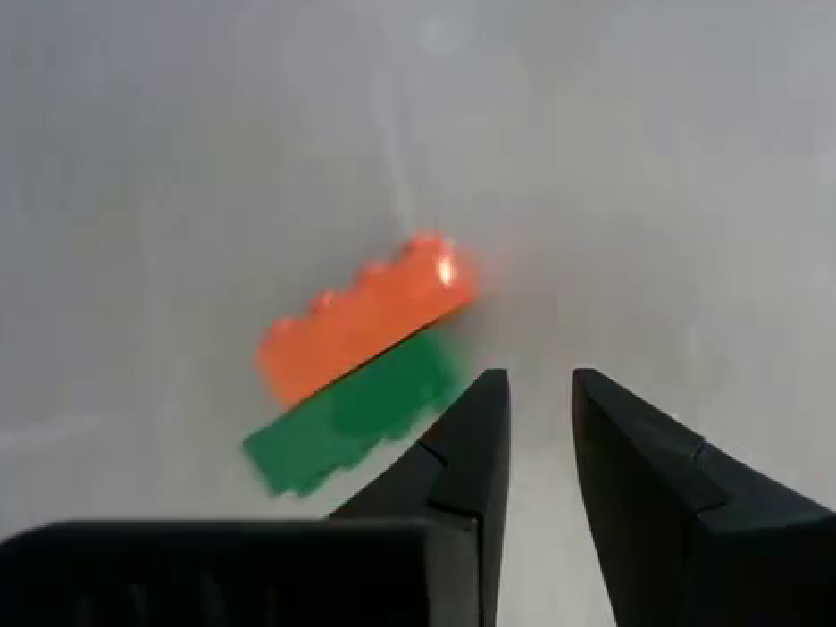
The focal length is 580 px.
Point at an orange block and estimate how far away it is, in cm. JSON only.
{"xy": [363, 318], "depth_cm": 16.9}
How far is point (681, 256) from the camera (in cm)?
19.6
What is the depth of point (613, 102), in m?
0.197
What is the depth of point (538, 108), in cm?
19.8
